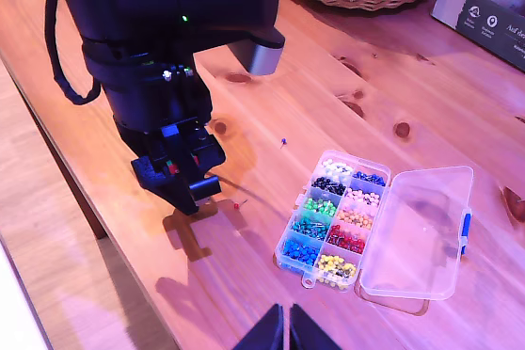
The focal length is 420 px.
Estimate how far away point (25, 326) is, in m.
0.289
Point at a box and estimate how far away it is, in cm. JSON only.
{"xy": [416, 240], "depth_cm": 35.5}
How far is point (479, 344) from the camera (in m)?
0.304
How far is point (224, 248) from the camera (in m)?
0.342
